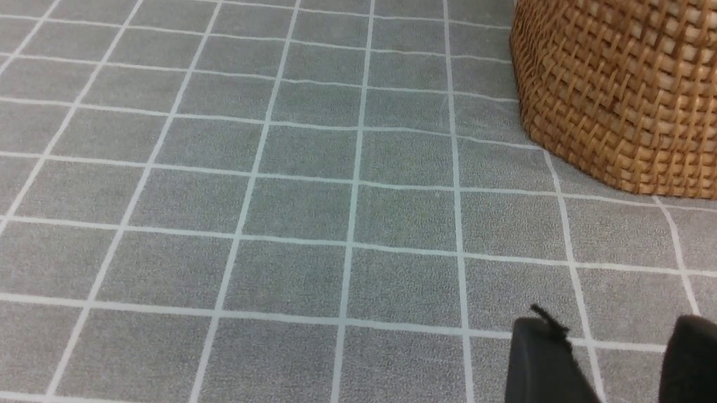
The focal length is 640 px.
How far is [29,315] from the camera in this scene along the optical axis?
0.794ft

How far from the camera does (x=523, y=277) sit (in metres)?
0.269

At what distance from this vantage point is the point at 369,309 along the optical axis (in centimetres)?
25.2

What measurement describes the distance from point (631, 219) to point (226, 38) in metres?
0.253

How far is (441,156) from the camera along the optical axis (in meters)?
0.323

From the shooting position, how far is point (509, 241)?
0.928ft

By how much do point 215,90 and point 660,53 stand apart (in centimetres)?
22.3

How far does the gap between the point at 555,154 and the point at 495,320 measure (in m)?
0.112

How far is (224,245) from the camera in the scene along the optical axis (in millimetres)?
273

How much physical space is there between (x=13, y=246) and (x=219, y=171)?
92 millimetres

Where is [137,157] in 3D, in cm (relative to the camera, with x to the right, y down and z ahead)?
(-10.7, -2.1, 31.0)

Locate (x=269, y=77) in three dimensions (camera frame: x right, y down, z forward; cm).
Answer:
(-5.1, -7.1, 36.5)

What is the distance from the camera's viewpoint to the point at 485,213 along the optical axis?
0.295 m

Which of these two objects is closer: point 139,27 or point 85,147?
point 85,147

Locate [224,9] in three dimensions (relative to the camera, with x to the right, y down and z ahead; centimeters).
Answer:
(-8.7, -12.5, 41.7)

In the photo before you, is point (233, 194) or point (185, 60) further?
point (185, 60)

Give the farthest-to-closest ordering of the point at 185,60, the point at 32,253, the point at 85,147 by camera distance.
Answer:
the point at 185,60 → the point at 85,147 → the point at 32,253

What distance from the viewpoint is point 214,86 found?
355 millimetres

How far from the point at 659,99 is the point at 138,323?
233 millimetres

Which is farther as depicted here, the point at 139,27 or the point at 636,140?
the point at 139,27

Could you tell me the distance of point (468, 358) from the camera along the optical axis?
23.9 cm

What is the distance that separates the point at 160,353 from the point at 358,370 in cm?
7.3

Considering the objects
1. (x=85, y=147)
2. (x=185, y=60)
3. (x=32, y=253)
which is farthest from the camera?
(x=185, y=60)
